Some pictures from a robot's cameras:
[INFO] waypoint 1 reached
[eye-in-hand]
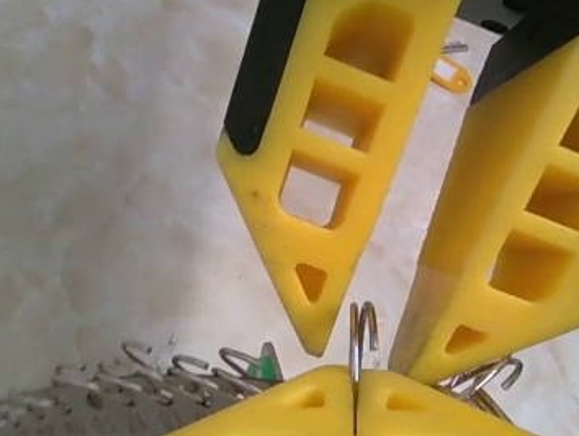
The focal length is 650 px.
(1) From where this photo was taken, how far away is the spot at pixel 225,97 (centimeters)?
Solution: around 31.0 cm
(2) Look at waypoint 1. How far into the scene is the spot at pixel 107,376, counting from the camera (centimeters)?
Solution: around 22.2 cm
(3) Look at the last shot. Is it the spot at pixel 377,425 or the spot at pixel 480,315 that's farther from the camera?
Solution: the spot at pixel 480,315
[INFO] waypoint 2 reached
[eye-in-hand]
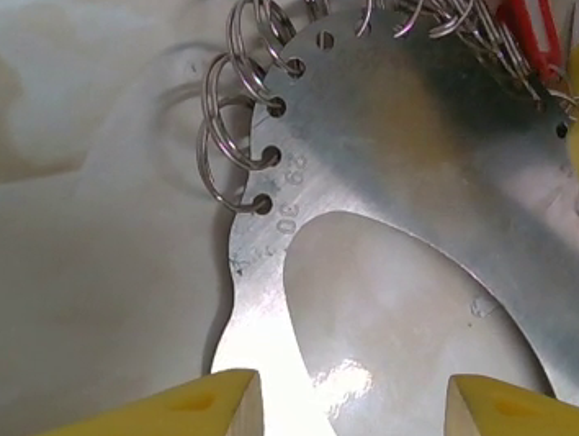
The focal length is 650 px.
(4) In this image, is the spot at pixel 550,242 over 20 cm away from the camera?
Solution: no
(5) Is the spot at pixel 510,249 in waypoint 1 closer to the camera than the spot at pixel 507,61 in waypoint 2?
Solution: yes
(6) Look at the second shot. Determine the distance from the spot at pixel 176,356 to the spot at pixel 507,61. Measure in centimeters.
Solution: around 11.1 cm
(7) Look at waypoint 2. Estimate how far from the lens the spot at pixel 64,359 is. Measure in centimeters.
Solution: around 11.5 cm
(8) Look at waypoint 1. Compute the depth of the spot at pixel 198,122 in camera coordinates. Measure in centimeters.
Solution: around 29.7 cm
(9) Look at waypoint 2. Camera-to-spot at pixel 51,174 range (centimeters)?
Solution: around 11.4 cm
